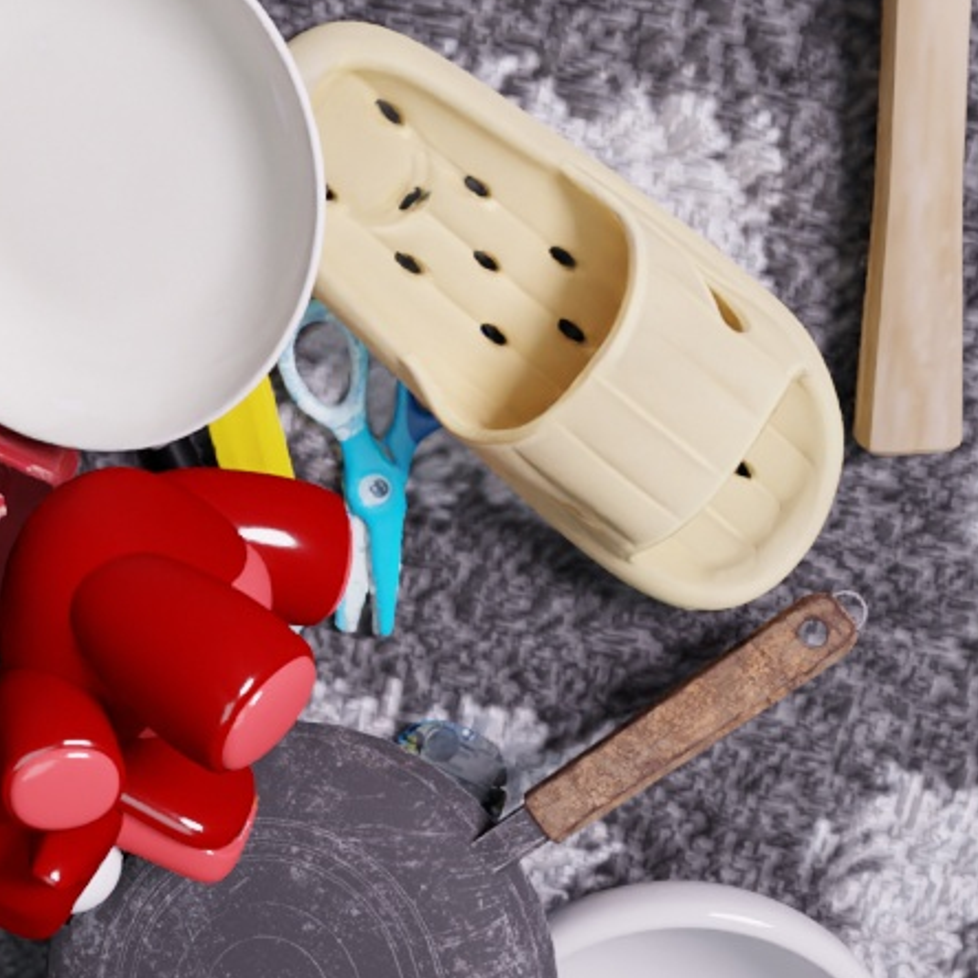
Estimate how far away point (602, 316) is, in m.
0.642
